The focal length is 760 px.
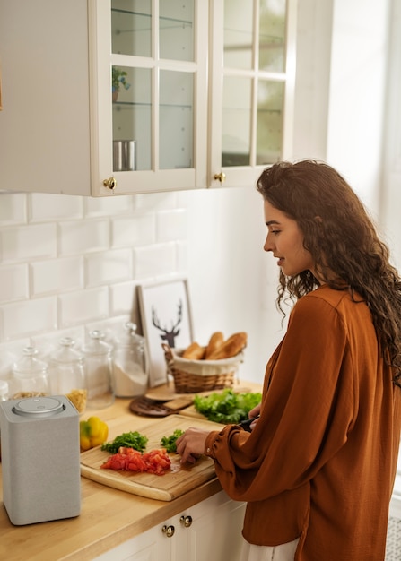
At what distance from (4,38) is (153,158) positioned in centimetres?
50

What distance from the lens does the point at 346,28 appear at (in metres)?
2.89

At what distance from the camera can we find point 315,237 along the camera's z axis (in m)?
1.79

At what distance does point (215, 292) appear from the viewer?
10.4 feet

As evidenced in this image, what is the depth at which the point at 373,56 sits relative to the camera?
120 inches

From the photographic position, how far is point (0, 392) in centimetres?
214

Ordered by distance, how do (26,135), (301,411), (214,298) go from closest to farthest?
(301,411), (26,135), (214,298)

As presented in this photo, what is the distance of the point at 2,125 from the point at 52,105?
0.68 ft

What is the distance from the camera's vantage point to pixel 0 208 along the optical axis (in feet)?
7.38

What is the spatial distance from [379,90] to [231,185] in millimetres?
1059

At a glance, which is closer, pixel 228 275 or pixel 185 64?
pixel 185 64

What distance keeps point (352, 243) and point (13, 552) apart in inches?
40.5

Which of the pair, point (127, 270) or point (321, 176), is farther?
point (127, 270)

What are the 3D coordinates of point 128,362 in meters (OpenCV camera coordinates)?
(-0.25, 0.29, 2.65)

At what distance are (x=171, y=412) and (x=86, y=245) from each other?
0.62m

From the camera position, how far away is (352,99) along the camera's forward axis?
298 centimetres

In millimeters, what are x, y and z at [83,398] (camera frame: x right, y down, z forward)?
(-367, 372, 2400)

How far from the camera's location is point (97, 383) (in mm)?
2605

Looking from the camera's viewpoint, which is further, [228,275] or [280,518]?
[228,275]

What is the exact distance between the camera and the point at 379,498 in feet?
6.01

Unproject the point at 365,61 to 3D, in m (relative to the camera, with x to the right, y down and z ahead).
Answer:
(0.65, -0.86, 3.00)

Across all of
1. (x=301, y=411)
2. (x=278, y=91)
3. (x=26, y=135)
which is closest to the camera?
(x=301, y=411)

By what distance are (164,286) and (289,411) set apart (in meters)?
1.21
